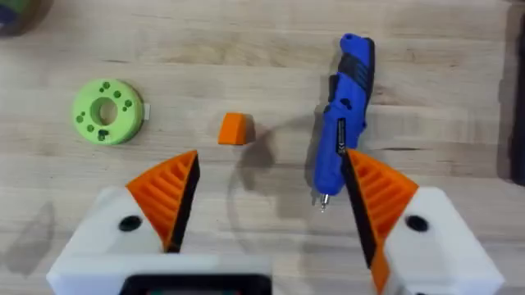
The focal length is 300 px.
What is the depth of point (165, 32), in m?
0.415
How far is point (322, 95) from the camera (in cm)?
40.7
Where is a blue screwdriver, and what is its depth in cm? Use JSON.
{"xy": [353, 80], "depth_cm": 37.0}
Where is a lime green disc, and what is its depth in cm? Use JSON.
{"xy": [104, 93], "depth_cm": 39.6}
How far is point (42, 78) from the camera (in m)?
0.420
